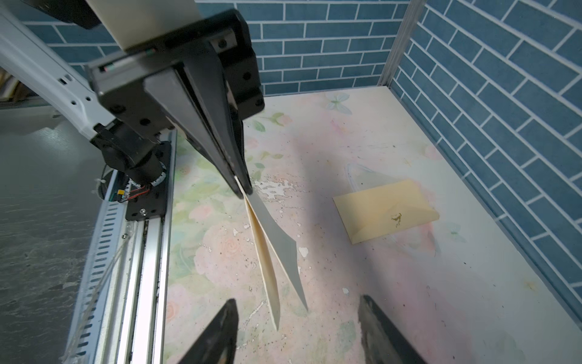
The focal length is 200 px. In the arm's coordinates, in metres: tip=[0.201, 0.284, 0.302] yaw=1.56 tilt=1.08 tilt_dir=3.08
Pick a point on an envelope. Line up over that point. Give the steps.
Envelope: at (382, 210)
Spot straight below the gripper: (277, 333)
Offset right in the image ≈ 0.234 m
Offset up in the image ≈ 0.222 m
Image right, in the arm's axes = (cos(yaw), sin(yaw)) = (cos(1.56), sin(1.56)) = (0.011, 1.000)
Image up, in the arm's axes = (-sin(yaw), cos(yaw)) = (-1.000, 0.011)
Move = offset right · image right + offset up · image up = 0.234 · (0.011, 1.000) + 0.222 · (-1.000, 0.011) = (-0.219, 0.236) m
New position = tip + move = (0.201, 0.284) + (-0.219, 0.236) = (-0.018, 0.520) m
Length of the move = √((-0.219)² + 0.236²) = 0.322 m
Lined up before the move (within 0.02 m)? 0.322 ≥ 0.02, so no
